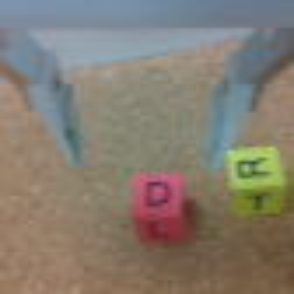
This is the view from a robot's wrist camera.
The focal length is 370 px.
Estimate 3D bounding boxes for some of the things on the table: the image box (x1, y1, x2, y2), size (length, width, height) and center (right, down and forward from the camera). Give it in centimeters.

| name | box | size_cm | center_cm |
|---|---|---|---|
| red letter cube | [130, 175, 186, 242] | [3.6, 3.5, 3.7] | [1.0, 4.5, 25.9] |

